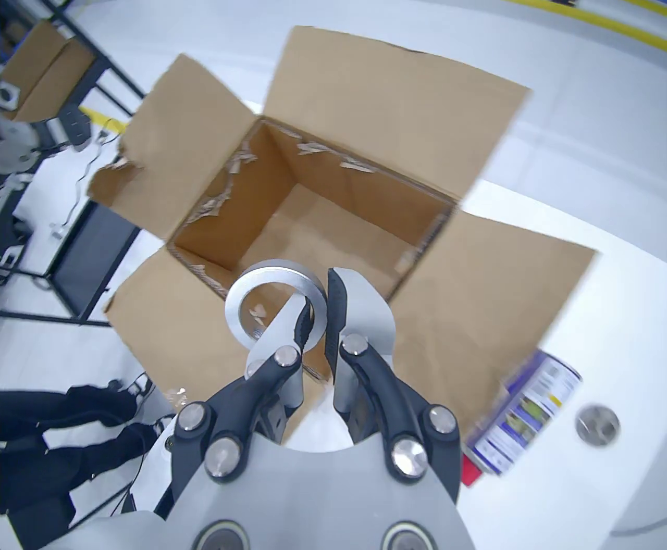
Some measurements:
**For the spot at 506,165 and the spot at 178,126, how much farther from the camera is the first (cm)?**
roughly 70.2 cm

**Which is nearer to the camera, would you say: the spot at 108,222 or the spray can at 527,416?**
the spray can at 527,416

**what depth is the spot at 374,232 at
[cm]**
roughly 45.3 cm

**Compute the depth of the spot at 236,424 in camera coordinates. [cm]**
roughly 6.5 cm

